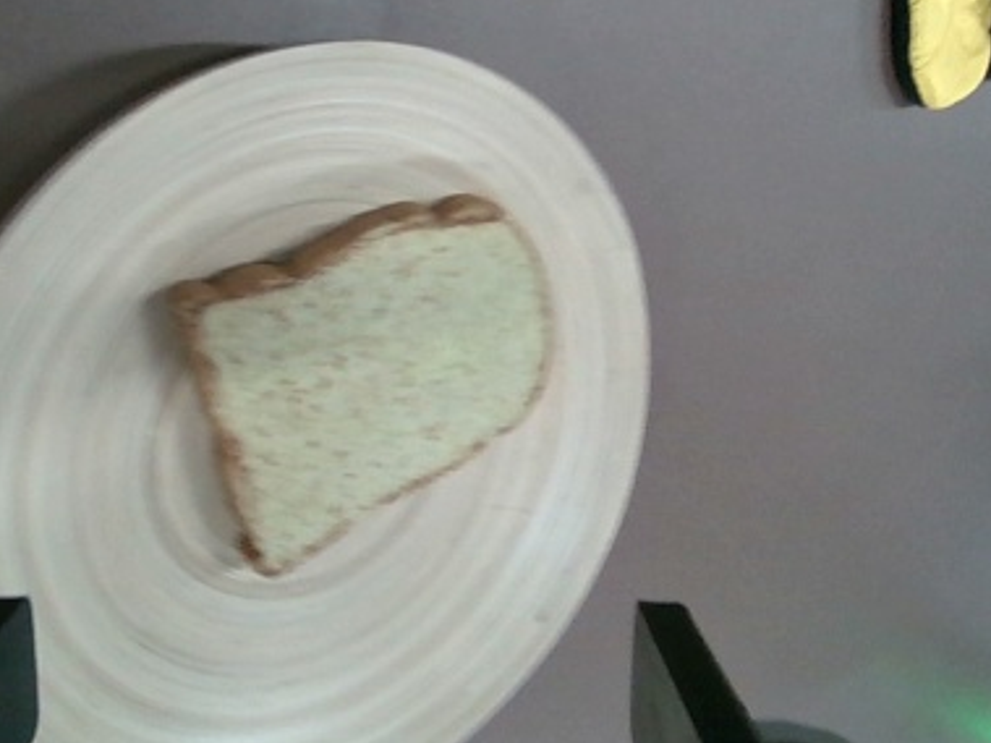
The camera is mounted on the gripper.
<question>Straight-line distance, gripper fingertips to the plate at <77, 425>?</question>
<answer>~19.1 centimeters</answer>
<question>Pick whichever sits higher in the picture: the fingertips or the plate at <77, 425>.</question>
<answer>the plate at <77, 425></answer>
